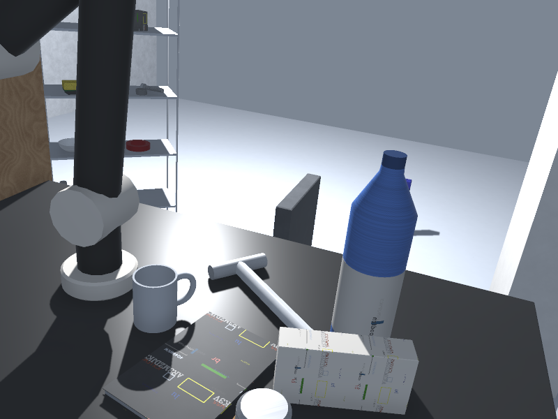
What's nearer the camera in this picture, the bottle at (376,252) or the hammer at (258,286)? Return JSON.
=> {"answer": "bottle"}
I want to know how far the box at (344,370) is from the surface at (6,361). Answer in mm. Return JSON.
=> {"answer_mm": 449}
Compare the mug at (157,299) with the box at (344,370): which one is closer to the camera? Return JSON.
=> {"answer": "box"}
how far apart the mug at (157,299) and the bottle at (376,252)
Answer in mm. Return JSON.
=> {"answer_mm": 321}
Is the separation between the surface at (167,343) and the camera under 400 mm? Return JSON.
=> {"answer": false}
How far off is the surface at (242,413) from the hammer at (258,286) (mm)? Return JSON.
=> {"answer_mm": 397}
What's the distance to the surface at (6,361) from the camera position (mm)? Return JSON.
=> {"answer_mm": 681}
